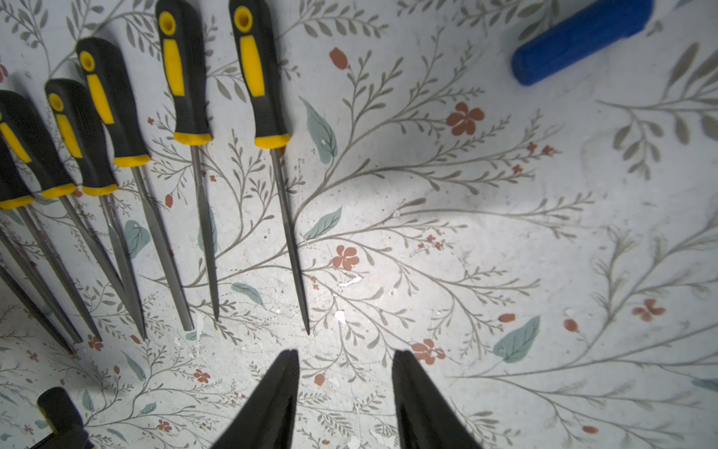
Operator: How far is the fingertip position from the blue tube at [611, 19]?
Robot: Approximately 14.7 centimeters.
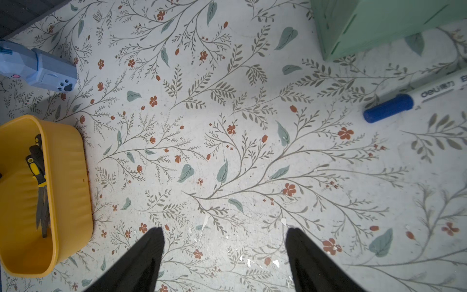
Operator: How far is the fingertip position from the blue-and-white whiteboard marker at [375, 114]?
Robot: Approximately 19.7 centimeters.
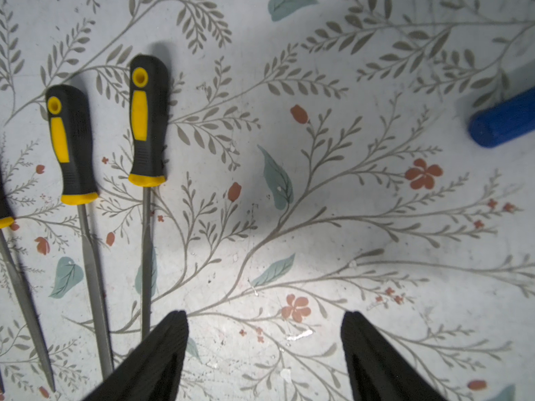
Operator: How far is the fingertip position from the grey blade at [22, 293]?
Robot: Approximately 18.1 centimeters.
